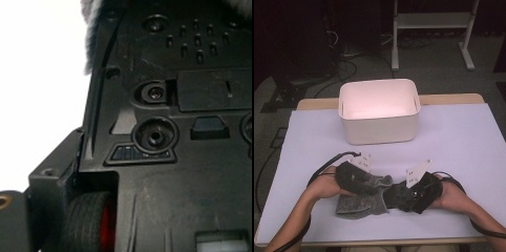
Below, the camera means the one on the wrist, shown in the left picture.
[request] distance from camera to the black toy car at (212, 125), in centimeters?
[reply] 6.7 cm
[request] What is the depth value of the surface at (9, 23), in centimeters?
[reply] 14.9 cm
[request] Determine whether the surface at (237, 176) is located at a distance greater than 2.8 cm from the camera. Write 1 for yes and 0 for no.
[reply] 1
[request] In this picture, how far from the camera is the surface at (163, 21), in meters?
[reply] 0.090 m
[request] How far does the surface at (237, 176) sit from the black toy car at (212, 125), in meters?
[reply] 0.014 m
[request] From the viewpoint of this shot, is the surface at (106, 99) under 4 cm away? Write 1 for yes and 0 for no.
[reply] 0
